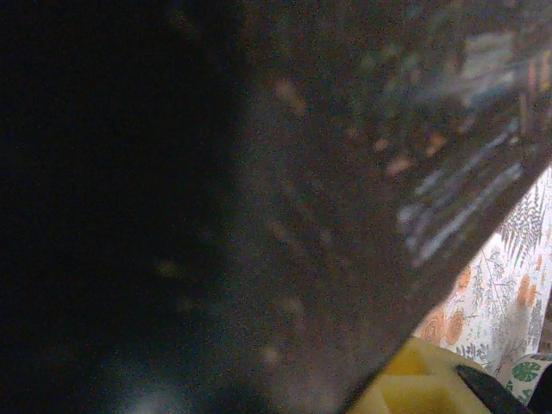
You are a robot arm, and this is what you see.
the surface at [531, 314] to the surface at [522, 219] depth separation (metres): 0.074
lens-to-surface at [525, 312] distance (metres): 0.384
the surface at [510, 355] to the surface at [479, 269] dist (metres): 0.171
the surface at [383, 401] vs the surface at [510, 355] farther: surface at [510, 355]
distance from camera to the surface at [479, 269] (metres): 0.272
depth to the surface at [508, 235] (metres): 0.311
